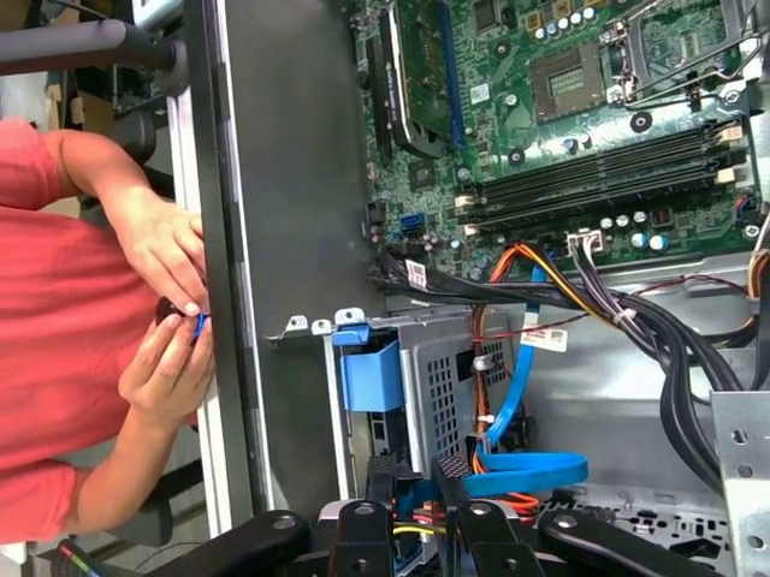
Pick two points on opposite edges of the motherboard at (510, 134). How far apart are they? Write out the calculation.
Physical size ≈ 24.9 cm
Opposite edges: (366, 143), (748, 120)
Size in pixels = √((748 − 366)² + (143 − 120)²) = 383 px
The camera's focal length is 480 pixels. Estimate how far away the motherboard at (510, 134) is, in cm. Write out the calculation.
Depth = focal length × physical size ÷ size in pixels = 480 × 24.9 ÷ 383 = 31.2 cm
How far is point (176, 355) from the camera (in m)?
0.47
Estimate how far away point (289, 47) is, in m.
0.31
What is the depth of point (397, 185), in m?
0.37
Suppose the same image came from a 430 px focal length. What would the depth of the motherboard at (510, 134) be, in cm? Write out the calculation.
Depth = focal length × physical size ÷ size in pixels = 430 × 24.9 ÷ 383 = 28.0 cm
